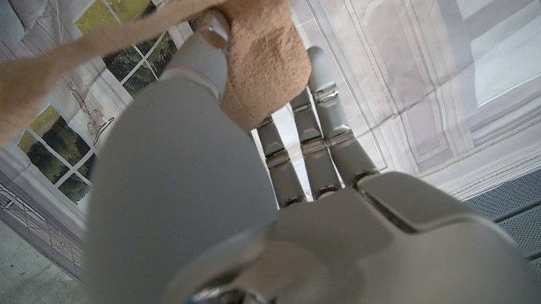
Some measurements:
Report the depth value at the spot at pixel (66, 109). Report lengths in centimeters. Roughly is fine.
Roughly 45 centimeters from the viewpoint.

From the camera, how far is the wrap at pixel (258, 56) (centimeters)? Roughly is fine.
I'd say 10 centimeters.

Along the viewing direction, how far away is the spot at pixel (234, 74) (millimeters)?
Roughly 105 millimeters.

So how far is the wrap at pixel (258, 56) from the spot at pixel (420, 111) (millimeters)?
My estimate is 344 millimeters.

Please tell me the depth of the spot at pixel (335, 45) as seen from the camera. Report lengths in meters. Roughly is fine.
It's 0.31 meters away.

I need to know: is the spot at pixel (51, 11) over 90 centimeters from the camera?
no

